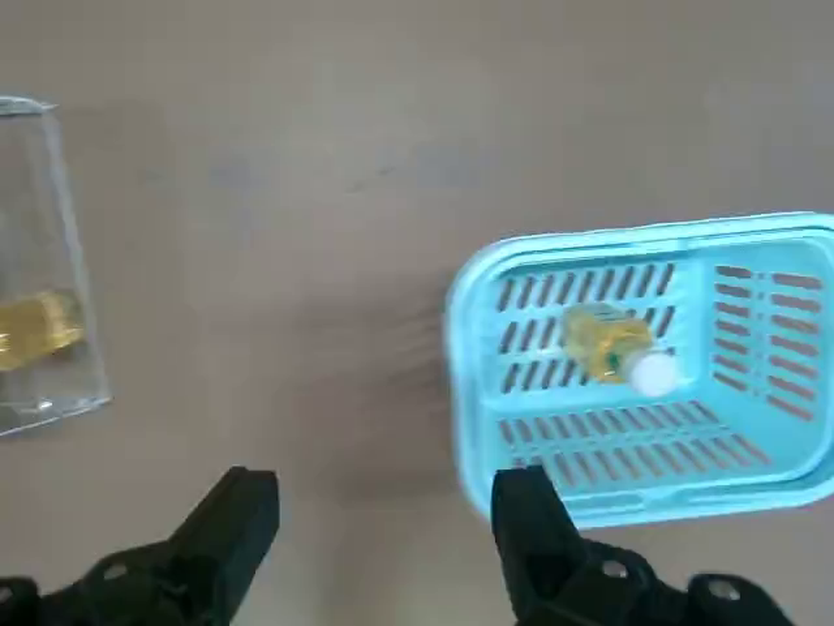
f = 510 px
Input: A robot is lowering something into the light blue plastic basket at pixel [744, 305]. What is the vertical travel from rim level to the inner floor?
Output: About 18 centimeters
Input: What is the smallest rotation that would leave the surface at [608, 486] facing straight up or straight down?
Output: About 80 degrees
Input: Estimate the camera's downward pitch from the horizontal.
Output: About 79 degrees
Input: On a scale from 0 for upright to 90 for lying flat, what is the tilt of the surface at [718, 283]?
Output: About 9 degrees
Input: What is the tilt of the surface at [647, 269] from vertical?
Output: About 88 degrees
